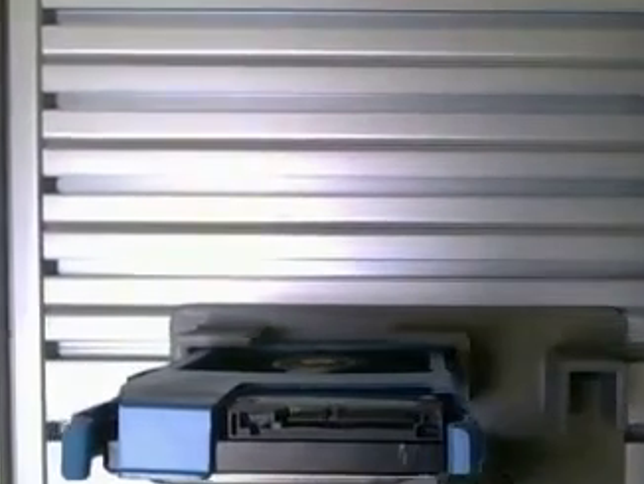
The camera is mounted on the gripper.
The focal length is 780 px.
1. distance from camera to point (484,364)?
Approximately 14.3 in.
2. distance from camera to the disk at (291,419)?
Approximately 8.8 in.
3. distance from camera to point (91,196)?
Approximately 15.4 in.
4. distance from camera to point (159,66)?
Approximately 15.3 in.
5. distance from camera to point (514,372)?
Approximately 14.3 in.
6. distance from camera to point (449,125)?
Approximately 14.6 in.
